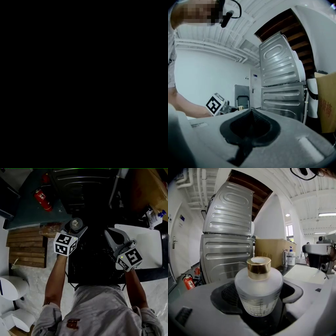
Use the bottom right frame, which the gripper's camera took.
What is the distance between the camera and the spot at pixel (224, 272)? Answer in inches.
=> 16.4 inches
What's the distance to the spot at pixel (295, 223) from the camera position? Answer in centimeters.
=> 121.4 centimeters
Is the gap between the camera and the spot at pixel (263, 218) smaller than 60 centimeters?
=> no
